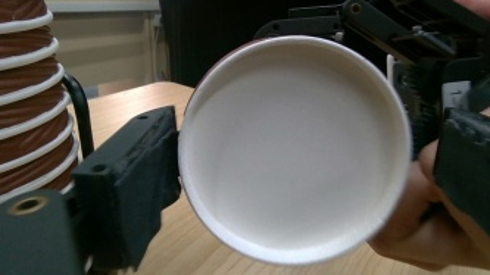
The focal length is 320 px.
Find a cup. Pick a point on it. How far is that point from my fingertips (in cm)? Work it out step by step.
Where the fingertips would meet: pixel (303, 125), depth ≈ 11.2 cm
Cup: pixel (293, 149), depth ≈ 9.2 cm
Forward = object depth - fingertip depth = 9.2 - 11.2 = -2.0 cm
Right of the fingertips ≈ -0.5 cm
Down from the fingertips ≈ 0.7 cm
Total distance = √(forward² + right² + down²) = √((-2.0)² + (-0.5)² + 0.7²) = 2.2 cm
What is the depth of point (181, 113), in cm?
47.5
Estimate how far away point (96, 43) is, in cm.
153.6
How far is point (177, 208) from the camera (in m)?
0.28
